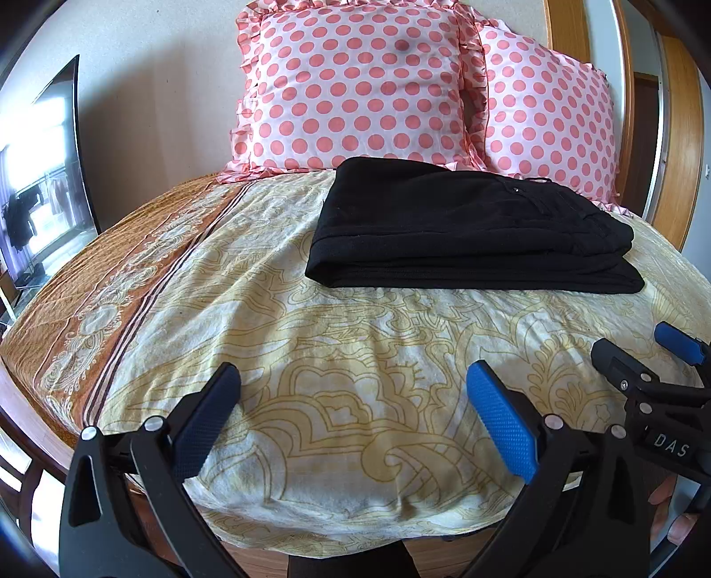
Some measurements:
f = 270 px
Checking: how far is the yellow patterned bedsheet at pixel (338, 356) from my camera right now? I need it in inches.
Answer: roughly 5.1 inches
